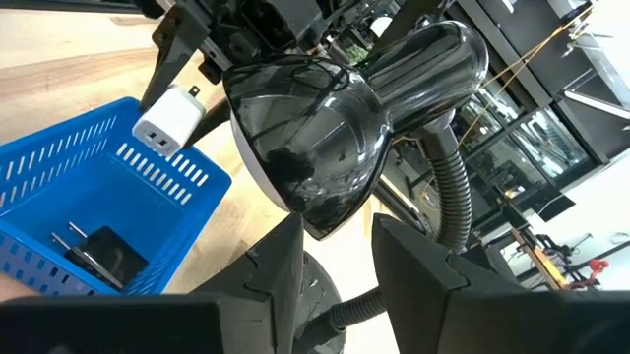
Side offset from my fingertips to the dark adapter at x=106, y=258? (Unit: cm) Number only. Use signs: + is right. -15.4
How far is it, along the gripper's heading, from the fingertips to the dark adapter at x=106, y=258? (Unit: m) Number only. 0.089
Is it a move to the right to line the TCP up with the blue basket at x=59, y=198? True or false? False.
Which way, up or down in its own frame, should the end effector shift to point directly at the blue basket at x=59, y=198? down
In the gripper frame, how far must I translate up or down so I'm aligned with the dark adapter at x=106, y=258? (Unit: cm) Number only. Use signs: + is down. 7.5
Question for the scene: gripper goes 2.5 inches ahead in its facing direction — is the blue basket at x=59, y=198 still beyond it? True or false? True.
